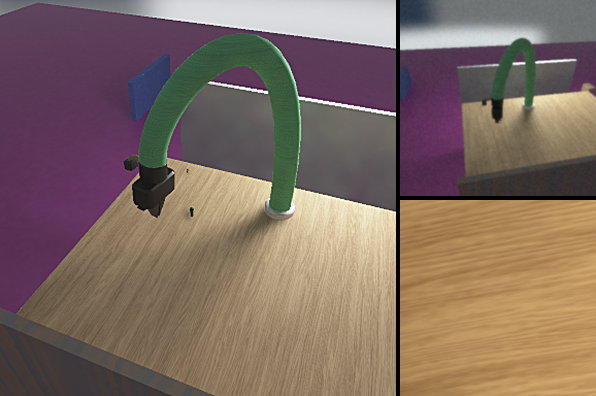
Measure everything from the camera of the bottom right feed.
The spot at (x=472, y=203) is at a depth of 21 cm.
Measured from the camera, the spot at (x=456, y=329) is 21 cm away.
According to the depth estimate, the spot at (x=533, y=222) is 21 cm from the camera.
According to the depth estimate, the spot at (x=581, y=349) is 21 cm from the camera.
